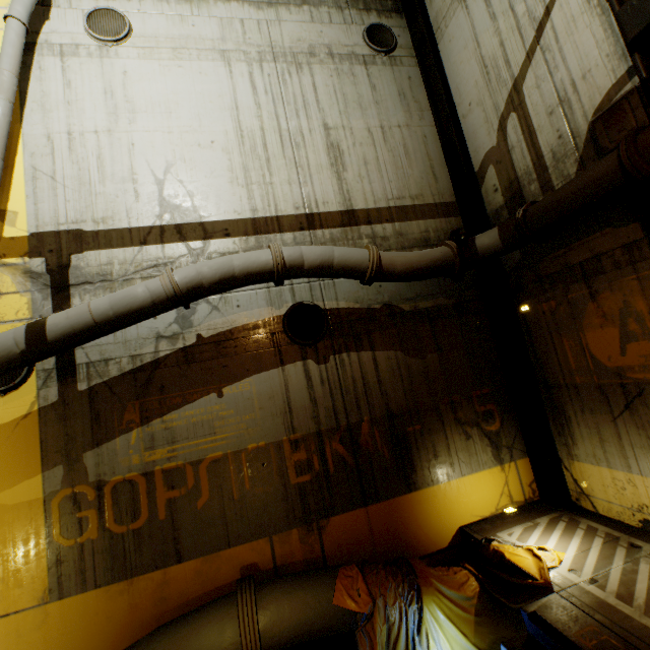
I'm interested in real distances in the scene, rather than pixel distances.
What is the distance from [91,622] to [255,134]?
27.5ft

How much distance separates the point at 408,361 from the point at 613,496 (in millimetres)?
3687

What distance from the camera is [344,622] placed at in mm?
4090

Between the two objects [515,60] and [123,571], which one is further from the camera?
[515,60]

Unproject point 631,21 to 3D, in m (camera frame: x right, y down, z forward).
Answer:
(3.55, -3.52, 3.77)

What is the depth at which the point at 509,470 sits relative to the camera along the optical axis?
20.3ft

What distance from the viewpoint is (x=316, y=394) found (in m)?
5.74

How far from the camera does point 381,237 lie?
6.61m

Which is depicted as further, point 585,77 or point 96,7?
point 96,7

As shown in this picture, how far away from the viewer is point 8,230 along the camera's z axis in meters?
5.27

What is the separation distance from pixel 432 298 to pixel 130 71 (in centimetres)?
730

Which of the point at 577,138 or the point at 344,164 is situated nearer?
the point at 577,138

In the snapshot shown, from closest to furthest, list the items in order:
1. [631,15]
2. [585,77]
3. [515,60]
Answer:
[631,15] < [585,77] < [515,60]

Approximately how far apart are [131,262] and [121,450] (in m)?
3.05

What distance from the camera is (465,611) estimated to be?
443cm

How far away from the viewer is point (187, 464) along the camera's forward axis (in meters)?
5.13

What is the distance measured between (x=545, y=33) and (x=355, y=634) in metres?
8.81

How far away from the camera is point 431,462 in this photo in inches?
233

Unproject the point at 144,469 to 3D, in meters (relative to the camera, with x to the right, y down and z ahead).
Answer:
(-2.78, 2.23, 5.00)

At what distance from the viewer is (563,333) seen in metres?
5.45

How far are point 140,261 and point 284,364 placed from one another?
3.04 meters

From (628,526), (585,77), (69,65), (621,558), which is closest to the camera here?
(621,558)

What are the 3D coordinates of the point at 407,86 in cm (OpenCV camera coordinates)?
(191, -549, 750)
